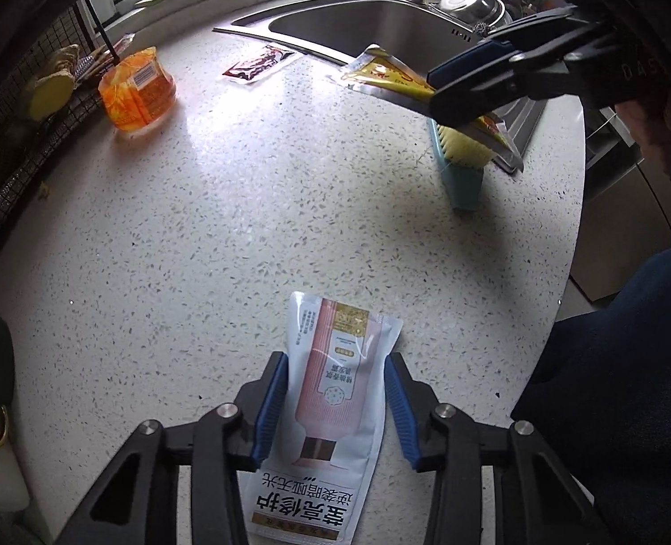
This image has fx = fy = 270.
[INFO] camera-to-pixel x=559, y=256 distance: 165 millimetres
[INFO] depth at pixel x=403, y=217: 159 millimetres
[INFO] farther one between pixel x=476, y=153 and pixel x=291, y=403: Pixel x=476, y=153
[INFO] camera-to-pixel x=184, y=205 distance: 150 millimetres
